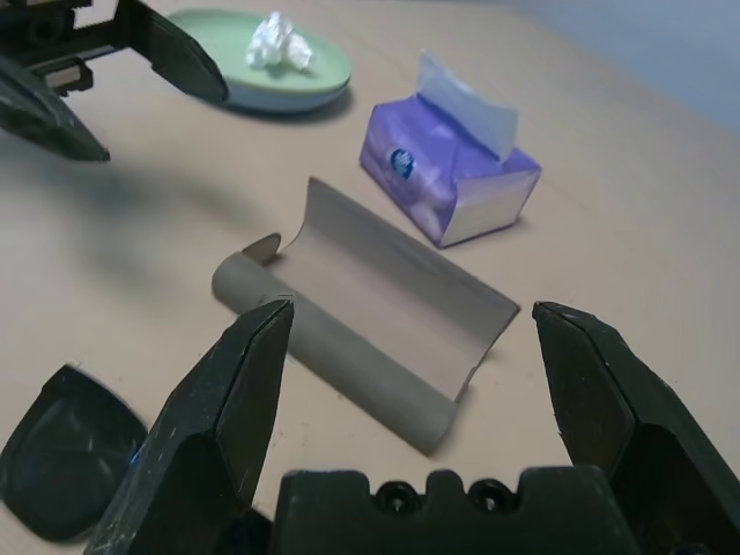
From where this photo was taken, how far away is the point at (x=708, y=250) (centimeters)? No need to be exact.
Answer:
48 centimetres.
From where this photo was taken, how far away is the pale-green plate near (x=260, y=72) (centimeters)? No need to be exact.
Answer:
46 centimetres.
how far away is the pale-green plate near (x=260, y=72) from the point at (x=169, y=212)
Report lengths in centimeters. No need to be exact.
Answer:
23 centimetres.
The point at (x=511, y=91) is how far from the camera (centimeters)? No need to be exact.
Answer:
65 centimetres.
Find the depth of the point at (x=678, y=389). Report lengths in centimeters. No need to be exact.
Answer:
32 centimetres.
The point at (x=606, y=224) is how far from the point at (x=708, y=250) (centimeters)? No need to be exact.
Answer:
12 centimetres.
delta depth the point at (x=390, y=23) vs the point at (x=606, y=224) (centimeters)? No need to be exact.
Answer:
27 centimetres.
